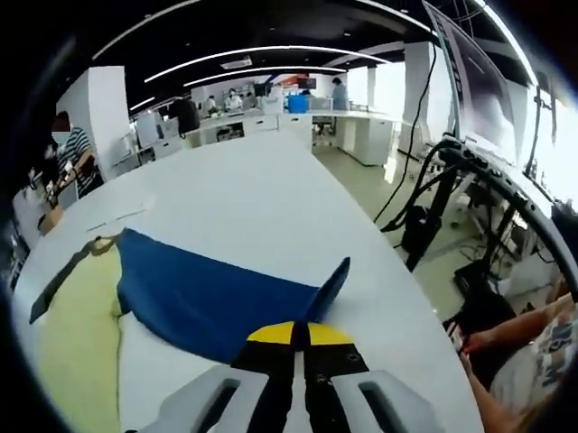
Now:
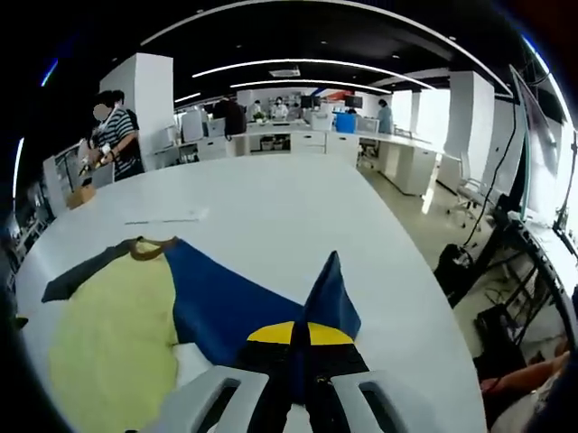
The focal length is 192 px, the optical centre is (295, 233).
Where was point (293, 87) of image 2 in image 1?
[247, 77]
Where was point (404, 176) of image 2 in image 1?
[362, 148]
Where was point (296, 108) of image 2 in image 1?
[250, 97]
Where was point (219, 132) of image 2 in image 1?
[173, 132]
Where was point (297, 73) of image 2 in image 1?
[249, 63]
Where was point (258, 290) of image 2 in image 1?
[184, 253]
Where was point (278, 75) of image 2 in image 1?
[230, 67]
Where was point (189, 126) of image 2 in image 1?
[143, 131]
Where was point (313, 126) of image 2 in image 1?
[265, 111]
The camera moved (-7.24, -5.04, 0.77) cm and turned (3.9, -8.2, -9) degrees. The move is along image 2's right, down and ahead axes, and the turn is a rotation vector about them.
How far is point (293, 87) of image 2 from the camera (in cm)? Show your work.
Same point in image 1: (247, 77)
Lens distortion: too large to triangulate
Depth: about 472.9 cm
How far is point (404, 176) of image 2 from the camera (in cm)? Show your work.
Same point in image 1: (362, 148)
Lens distortion: too large to triangulate
Depth: about 232.4 cm
